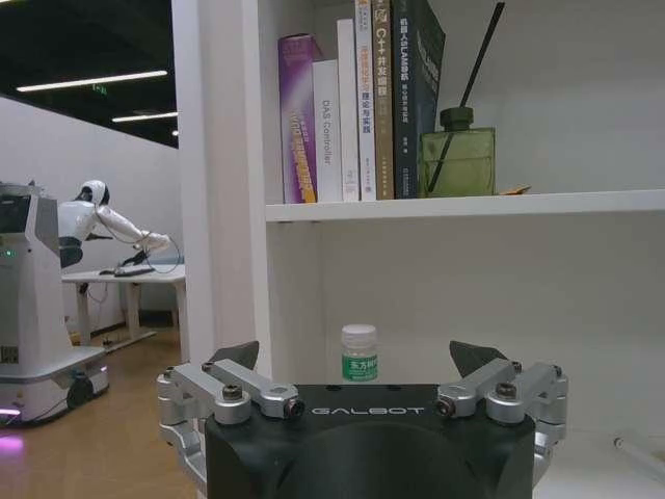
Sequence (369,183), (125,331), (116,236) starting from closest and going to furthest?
(369,183)
(116,236)
(125,331)

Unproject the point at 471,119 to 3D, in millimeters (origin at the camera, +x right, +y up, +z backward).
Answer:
(169, 165, -495)

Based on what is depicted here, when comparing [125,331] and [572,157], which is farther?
[125,331]

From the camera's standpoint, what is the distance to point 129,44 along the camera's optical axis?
5334 millimetres

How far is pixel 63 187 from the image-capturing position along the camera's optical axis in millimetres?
3750

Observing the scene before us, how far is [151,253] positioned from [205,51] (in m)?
2.46

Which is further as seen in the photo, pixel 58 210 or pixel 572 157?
pixel 58 210

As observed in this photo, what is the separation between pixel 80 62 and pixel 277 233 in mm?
6854

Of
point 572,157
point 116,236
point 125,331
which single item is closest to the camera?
point 572,157

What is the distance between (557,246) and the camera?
591 mm

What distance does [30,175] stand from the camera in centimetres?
347.2

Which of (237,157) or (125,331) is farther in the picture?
(125,331)

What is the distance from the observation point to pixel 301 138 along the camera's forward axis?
0.48 m

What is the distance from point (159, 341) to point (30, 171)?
184.1 centimetres

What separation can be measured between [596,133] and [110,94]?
272.94 inches

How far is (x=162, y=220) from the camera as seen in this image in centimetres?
491.3

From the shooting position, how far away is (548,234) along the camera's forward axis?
59.2 cm

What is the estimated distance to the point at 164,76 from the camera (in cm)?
603.1

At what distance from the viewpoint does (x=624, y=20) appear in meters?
0.55

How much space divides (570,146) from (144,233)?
2.64m

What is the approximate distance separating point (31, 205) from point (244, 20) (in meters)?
2.30

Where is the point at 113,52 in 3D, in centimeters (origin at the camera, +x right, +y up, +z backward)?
(-302.7, 278.6, -557.7)

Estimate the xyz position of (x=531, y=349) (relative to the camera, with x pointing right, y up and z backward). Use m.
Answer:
(0.301, -0.145, -0.611)
